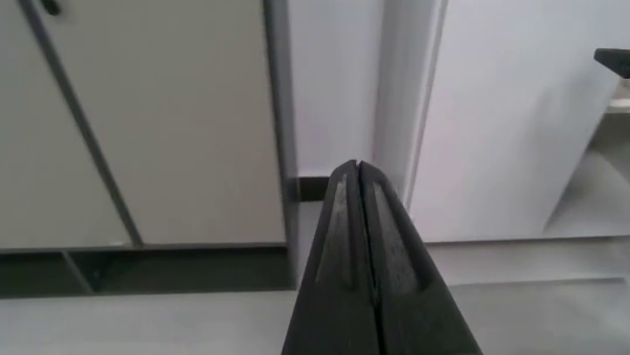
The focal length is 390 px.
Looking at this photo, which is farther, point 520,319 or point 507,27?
point 520,319

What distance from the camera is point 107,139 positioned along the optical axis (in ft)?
1.50

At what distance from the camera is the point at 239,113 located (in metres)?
0.44

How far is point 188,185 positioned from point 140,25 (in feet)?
0.66

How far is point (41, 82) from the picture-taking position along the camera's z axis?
0.41m

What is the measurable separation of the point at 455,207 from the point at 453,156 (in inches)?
3.68

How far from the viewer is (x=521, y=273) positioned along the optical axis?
0.66 m

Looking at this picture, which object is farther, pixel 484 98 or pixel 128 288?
pixel 128 288

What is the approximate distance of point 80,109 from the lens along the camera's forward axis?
0.43m

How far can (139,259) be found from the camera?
26.98 inches

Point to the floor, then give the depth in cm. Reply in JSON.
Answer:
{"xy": [128, 339], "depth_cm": 60.0}

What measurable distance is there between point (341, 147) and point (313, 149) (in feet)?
0.18

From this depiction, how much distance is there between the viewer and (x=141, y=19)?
1.231 feet

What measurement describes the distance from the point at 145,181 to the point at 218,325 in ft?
0.88

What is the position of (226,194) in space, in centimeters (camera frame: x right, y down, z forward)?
(-11.8, 2.4, 51.8)

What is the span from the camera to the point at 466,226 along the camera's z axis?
1.882 feet

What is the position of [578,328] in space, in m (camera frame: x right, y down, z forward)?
(0.433, 0.248, 0.603)
